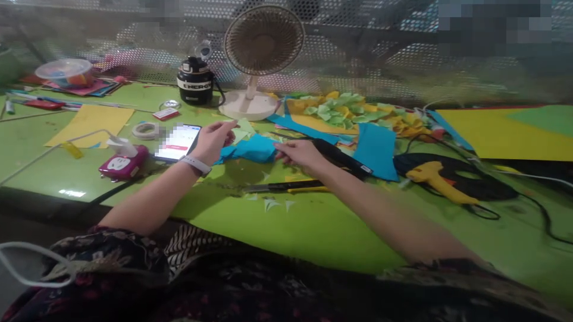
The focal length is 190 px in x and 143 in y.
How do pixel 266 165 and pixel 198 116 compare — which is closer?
pixel 266 165

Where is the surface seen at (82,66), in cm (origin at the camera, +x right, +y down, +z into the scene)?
(-65.9, -41.4, 39.8)

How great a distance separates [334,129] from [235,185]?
0.382 meters

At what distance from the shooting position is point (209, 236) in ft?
1.542

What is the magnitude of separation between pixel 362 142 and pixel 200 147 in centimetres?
42.2

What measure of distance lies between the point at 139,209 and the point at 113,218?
0.036 m

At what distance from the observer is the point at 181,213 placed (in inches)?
11.78

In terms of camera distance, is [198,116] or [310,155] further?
[198,116]

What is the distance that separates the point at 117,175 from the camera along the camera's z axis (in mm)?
287

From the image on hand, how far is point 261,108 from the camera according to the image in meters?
0.567

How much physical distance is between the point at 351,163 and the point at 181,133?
0.410 m

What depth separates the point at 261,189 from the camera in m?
0.386

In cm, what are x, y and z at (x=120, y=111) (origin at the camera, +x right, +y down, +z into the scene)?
(-48.4, -19.3, 41.8)

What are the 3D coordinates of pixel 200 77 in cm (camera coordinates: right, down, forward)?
(-23.9, -32.7, 47.0)

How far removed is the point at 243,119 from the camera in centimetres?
48.3

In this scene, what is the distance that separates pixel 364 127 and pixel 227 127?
40.4cm

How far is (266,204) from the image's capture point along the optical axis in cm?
36.9

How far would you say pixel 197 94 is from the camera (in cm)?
51.6

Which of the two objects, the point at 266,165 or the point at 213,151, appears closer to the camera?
the point at 213,151

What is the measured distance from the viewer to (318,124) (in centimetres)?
60.2

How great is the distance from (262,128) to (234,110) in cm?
11.2
